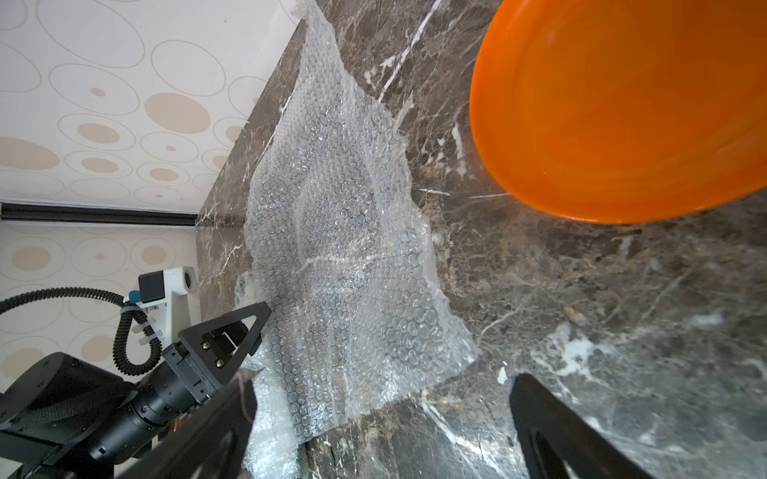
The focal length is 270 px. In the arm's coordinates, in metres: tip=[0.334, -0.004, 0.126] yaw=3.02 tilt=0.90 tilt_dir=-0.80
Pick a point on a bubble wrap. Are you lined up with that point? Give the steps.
Bubble wrap: pixel (366, 338)
Spot straight below the gripper: (507, 326)
Gap right in the picture ≈ -0.141 m
Gap up in the picture ≈ -0.037 m
Picture right, in the arm's axes = (cos(yaw), sin(yaw)) = (cos(3.02), sin(3.02)) = (-0.993, 0.121)
Picture up, in the arm's axes = (-sin(yaw), cos(yaw)) = (-0.121, -0.993)
Move = gap right * picture right + gap up * picture up = -0.141 * (-0.993, 0.121) + (-0.037) * (-0.121, -0.993) = (0.144, 0.020) m
Goal = tip + move = (0.334, -0.004) + (0.144, 0.020) = (0.478, 0.016) m
Distance to move = sqrt(0.144^2 + 0.020^2) = 0.145 m
Lined up (within 0.02 m)? 0.145 >= 0.02, so no
